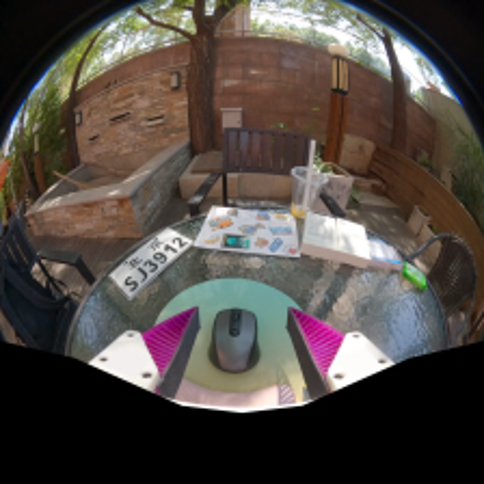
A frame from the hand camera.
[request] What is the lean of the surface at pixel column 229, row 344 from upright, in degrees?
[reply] 83
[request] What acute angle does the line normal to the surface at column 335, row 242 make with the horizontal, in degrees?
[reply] 89
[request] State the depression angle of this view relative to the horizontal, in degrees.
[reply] 41
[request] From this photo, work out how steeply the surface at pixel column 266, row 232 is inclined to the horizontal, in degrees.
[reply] 1
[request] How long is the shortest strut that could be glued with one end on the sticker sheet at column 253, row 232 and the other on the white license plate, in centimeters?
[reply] 0.9
